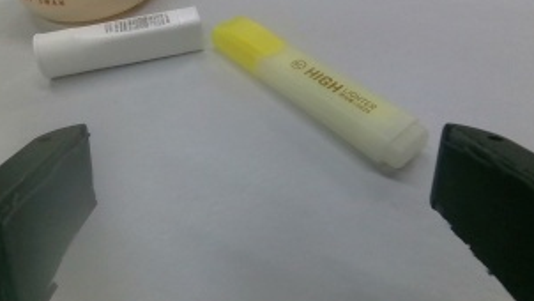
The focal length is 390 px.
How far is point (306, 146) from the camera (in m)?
0.163
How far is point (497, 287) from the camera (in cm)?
11.8
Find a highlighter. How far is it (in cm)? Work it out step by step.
Position in the image: (322, 91)
Endpoints: (302, 111), (330, 72)
Apparent span = √((330 - 302)² + (111 - 72)²) = 48 px
Actual span ≈ 2.1 cm
Depth = focal length · actual span / apparent span = 390 · 2.1 / 48 = 17.1 cm
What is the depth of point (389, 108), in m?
0.154
